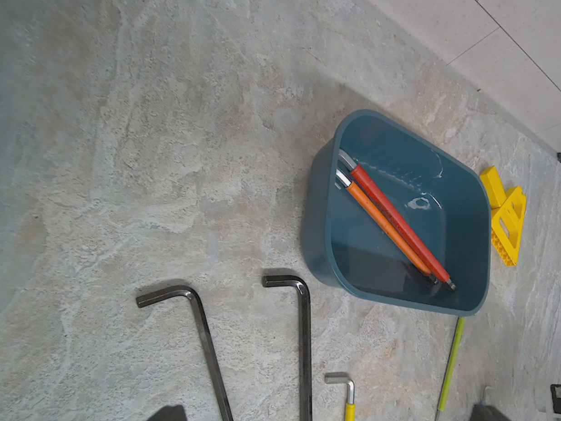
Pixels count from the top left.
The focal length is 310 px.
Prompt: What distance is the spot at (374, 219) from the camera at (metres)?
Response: 0.337 metres

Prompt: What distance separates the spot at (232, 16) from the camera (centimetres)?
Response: 30.7 centimetres

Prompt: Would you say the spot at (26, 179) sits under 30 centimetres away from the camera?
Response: yep

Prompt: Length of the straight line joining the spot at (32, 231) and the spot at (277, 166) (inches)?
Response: 7.1 inches

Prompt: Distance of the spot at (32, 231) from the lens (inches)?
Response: 8.6 inches

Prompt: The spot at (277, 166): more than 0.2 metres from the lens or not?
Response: yep

